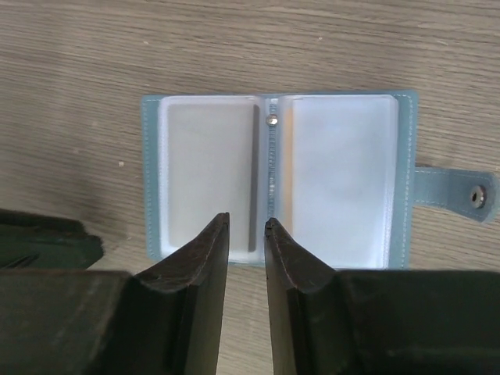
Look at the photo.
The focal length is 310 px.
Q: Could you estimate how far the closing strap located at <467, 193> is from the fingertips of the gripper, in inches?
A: ~4.1 in.
